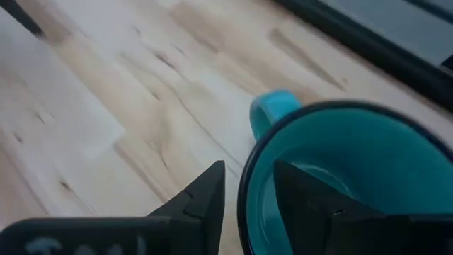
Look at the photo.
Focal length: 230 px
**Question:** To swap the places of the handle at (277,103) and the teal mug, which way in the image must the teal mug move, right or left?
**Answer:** left

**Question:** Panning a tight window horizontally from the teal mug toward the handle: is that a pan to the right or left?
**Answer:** left

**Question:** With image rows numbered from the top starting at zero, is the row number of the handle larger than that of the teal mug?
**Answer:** no

